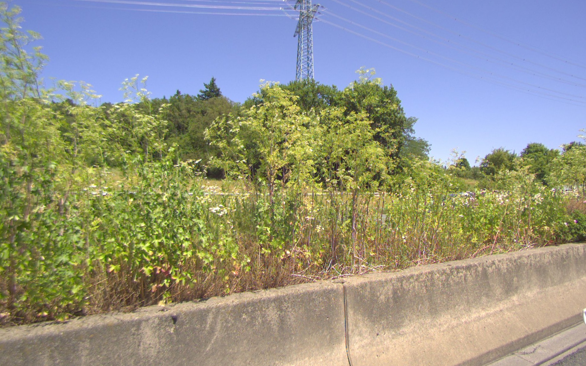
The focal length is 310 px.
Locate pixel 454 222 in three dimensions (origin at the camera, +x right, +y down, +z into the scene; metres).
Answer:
(1.99, 0.46, 3.78)

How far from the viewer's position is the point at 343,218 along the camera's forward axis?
10.6ft

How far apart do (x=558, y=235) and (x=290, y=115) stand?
4.24 meters

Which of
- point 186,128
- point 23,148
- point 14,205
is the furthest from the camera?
point 186,128

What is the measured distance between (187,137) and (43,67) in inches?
2624

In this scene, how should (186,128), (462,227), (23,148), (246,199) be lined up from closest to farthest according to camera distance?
(23,148)
(246,199)
(462,227)
(186,128)

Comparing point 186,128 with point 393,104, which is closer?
point 393,104

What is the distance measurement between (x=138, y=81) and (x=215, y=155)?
4.19ft

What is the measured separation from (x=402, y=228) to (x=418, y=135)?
74760 mm

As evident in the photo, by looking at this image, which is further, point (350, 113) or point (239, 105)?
point (350, 113)

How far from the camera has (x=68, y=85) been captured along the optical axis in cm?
207

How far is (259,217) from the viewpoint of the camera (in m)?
2.55

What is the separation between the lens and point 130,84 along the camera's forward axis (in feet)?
8.29

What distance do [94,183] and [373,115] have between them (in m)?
2.46

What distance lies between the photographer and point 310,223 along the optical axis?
129 inches

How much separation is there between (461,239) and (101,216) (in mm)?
3736

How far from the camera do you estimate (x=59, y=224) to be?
228 cm

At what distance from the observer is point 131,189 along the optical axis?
2.04 meters

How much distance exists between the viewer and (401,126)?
61641 millimetres

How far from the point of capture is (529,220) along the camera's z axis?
14.5 ft

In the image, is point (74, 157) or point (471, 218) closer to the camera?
point (74, 157)

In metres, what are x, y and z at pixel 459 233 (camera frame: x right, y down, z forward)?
(2.01, 0.59, 3.72)

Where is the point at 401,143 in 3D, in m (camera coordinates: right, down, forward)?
(21.35, -7.50, 61.22)
